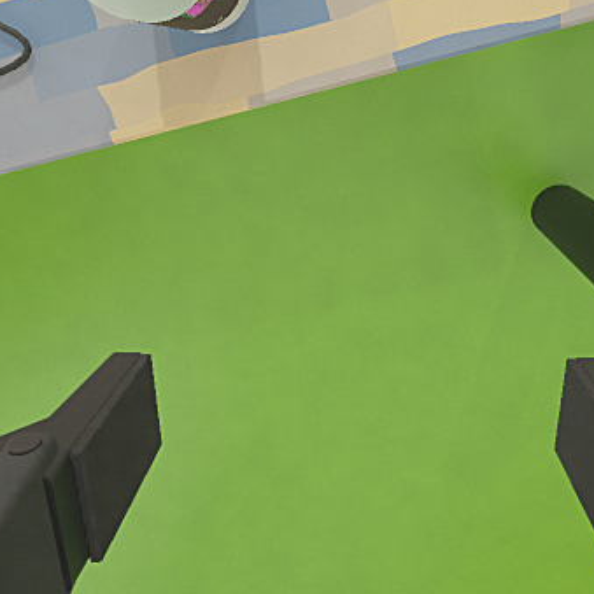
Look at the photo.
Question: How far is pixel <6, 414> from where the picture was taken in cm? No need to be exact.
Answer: About 118 cm

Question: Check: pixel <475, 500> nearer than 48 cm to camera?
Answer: No

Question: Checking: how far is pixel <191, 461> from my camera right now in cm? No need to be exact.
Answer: About 117 cm

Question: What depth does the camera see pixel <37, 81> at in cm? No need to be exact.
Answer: About 25 cm

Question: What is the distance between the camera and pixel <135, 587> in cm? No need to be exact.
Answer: About 133 cm

